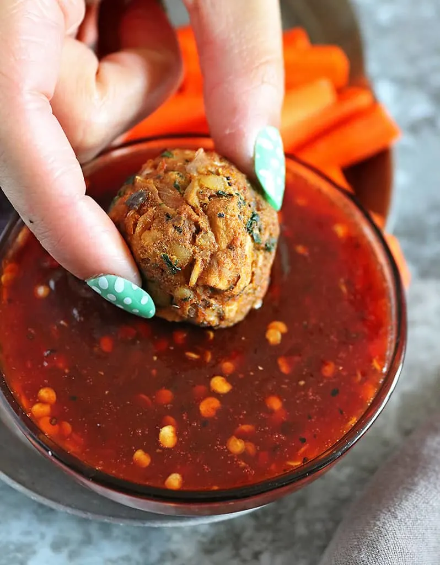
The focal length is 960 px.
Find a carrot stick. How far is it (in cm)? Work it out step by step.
Position in the image: (353, 139)
Edge pixels: (304, 160), (393, 122)
Apparent span = sqrt((393 - 304)^2 + (160 - 122)^2) = 97 px
True span: about 2.7 cm
Depth = focal length * true span / apparent span = 960 * 2.7 / 97 = 26.7 cm
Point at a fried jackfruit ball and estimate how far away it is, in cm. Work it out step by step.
Position in the image: (198, 237)
Edge pixels: (157, 158), (241, 319)
Apparent span = sqrt((241 - 157)^2 + (319 - 158)^2) = 182 px
True span: about 3.7 cm
Depth = focal length * true span / apparent span = 960 * 3.7 / 182 = 19.5 cm
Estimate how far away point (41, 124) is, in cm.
18.5
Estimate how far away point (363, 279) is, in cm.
21.7
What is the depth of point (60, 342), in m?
0.201
